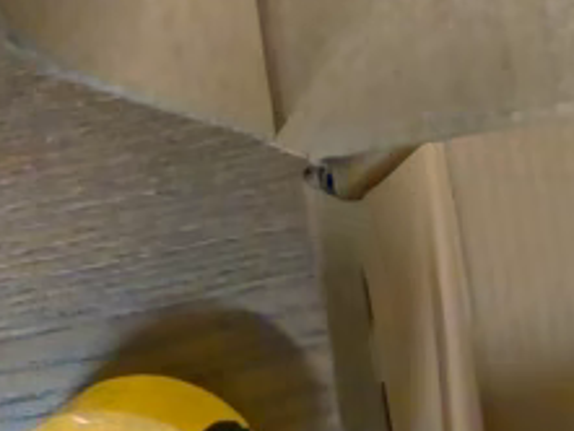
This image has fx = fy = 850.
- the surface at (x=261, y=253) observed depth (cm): 18.0
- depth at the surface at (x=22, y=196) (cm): 19.1
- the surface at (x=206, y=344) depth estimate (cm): 18.6
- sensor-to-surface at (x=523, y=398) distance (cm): 17.2
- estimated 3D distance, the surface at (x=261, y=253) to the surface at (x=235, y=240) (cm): 0.6
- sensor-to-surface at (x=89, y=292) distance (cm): 19.1
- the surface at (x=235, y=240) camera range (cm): 18.1
